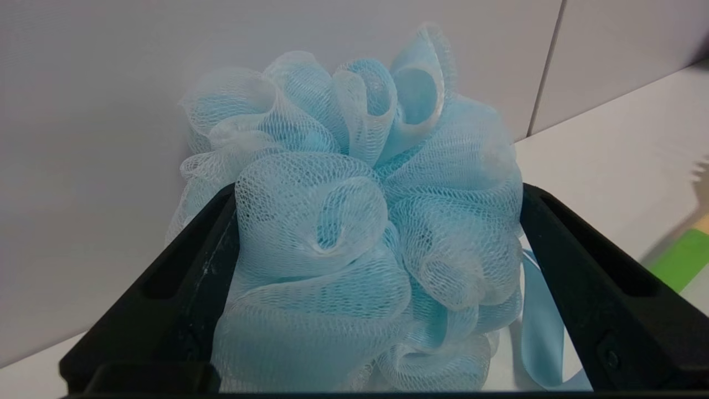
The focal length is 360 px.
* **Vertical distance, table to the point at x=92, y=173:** 92 mm
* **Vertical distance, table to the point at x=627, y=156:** 0 mm
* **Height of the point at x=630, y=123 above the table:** 0 mm
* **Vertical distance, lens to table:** 175 mm
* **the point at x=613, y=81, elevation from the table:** 18 mm
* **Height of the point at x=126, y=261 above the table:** 39 mm
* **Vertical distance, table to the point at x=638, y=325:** 104 mm
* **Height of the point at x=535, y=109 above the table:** 21 mm
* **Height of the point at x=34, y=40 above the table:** 144 mm
